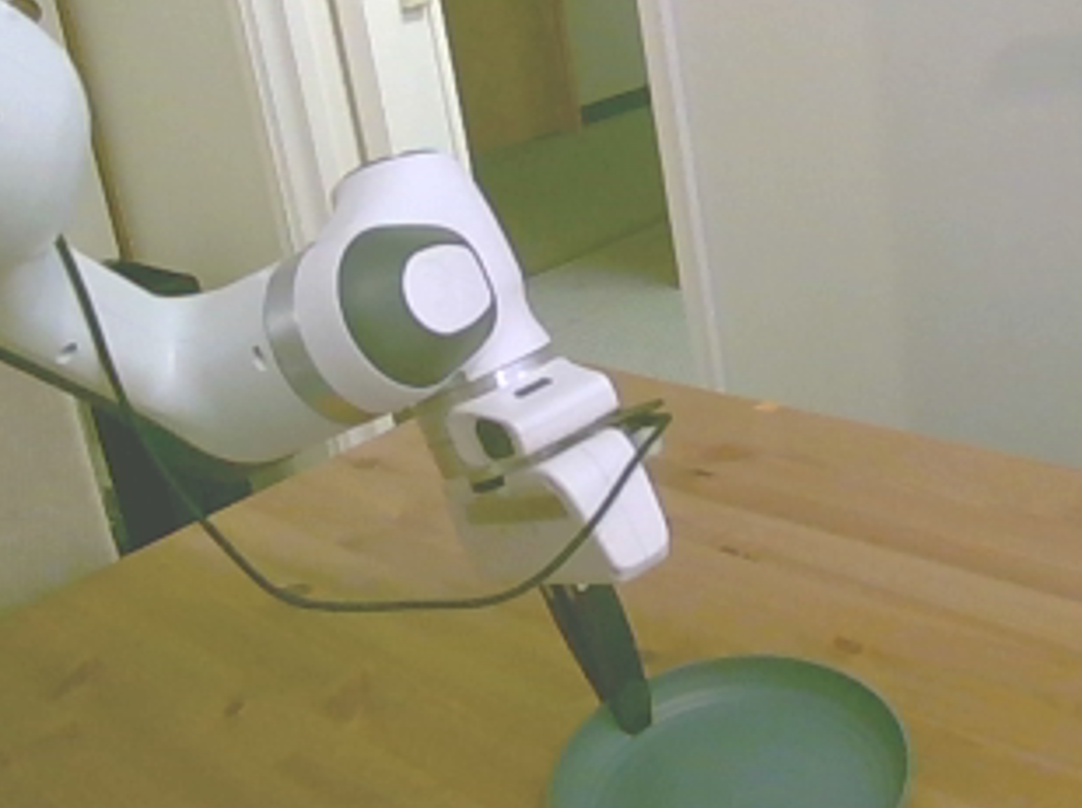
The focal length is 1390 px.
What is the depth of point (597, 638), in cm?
77.8
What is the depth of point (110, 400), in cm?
67.3
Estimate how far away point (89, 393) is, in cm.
66.4
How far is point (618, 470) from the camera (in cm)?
72.1
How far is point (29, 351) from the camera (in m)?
0.62
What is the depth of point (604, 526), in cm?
70.7
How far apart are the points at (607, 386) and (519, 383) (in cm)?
5.2
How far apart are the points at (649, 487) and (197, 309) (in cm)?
24.9
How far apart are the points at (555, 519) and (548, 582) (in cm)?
7.5
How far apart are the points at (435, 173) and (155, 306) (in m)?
0.16
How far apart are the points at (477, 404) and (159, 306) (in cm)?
16.9
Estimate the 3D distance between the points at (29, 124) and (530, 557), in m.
0.39
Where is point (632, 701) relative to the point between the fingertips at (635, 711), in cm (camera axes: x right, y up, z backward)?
-0.1, 1.0, 1.0
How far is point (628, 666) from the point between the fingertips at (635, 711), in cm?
3.2
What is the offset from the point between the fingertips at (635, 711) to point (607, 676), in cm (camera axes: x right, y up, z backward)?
-1.4, 2.6, 1.7
